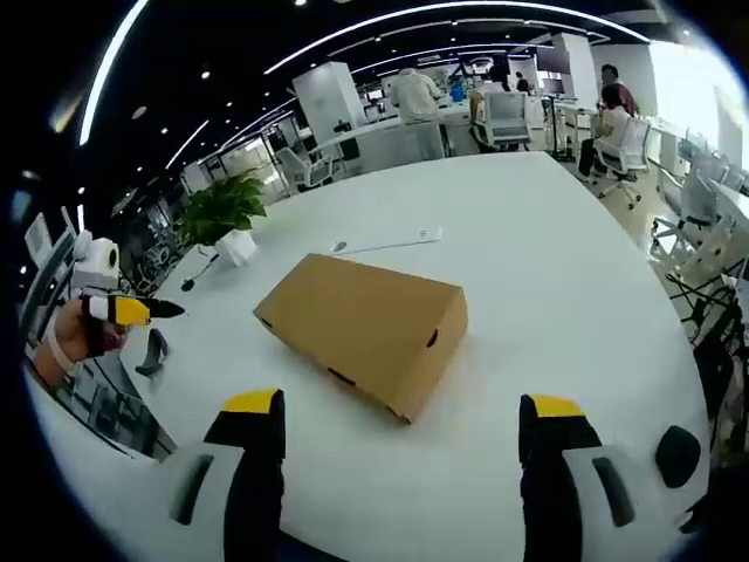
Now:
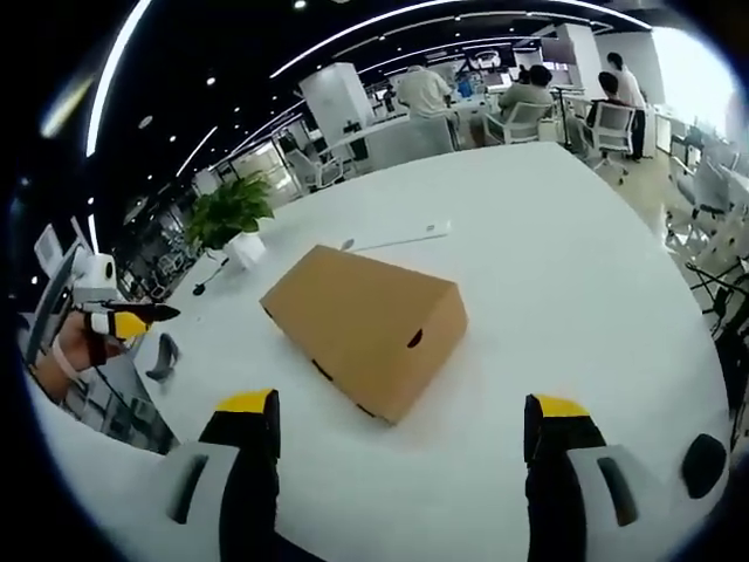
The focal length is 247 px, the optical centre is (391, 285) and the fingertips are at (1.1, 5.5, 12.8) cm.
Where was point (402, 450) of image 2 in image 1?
[413, 448]
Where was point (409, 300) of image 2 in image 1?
[418, 304]
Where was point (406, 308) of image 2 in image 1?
[418, 311]
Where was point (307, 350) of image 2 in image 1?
[314, 354]
